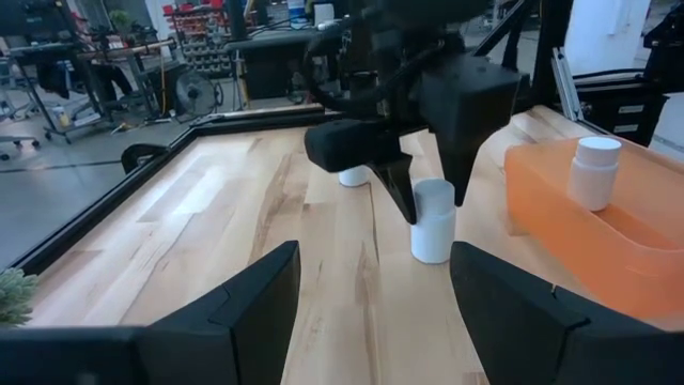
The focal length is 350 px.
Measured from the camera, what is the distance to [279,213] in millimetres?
419

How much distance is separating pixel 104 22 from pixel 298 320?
3640 mm

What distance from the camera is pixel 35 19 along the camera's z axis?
8.931 feet

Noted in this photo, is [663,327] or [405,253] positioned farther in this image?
[405,253]

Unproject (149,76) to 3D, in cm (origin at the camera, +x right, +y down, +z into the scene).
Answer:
(-162.6, -99.3, 284.7)

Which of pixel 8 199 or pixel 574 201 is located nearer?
pixel 574 201

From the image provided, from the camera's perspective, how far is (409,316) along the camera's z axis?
0.276m

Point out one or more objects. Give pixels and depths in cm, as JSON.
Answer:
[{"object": "white pill bottle", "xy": [434, 222], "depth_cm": 30.4}]

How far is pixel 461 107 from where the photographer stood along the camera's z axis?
20.4 centimetres

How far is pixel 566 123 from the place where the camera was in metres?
0.571

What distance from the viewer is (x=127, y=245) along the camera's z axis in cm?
40.4

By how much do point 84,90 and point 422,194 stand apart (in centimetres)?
373.6

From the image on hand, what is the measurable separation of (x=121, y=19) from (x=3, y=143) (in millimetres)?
1495

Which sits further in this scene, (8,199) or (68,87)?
(68,87)

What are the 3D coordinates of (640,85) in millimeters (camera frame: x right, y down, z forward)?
(576, -217, 667)

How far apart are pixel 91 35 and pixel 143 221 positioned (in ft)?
10.925

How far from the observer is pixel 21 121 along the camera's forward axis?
9.830 feet

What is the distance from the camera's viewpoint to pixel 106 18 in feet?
9.493
